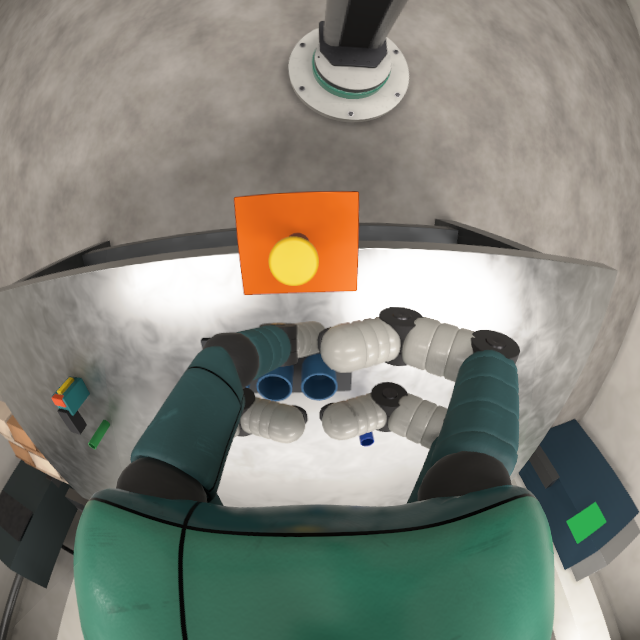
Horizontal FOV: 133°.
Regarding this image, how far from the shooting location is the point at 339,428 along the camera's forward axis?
0.101 m

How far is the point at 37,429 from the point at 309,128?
59.28 inches

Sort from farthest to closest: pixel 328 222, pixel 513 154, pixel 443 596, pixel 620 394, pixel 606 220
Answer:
pixel 620 394 > pixel 606 220 > pixel 513 154 > pixel 328 222 > pixel 443 596

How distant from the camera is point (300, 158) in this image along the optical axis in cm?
96.6

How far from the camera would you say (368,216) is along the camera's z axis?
1082 millimetres

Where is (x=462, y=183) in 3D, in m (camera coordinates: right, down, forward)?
(0.632, -0.605, 1.008)

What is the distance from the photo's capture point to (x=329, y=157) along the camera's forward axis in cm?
96.7

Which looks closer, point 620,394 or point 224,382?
point 224,382

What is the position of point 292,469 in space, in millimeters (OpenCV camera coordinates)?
(-60, 324, 537)

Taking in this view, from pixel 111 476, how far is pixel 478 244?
1411 millimetres

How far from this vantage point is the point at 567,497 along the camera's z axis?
1252 millimetres

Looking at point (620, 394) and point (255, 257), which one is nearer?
point (255, 257)

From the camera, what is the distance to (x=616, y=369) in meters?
1.567

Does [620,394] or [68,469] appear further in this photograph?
[620,394]

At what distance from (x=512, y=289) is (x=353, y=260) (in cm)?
26.8

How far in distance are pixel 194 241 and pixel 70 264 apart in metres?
0.596

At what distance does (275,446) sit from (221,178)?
3.322ft

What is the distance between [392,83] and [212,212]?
91.9 centimetres

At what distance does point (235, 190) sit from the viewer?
101.2 cm

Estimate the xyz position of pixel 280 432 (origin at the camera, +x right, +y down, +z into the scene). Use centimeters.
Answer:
(-1.5, 4.3, 9.9)

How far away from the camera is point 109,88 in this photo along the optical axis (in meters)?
0.698

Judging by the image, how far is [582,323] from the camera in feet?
1.303

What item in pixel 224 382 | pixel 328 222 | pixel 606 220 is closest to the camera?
pixel 224 382
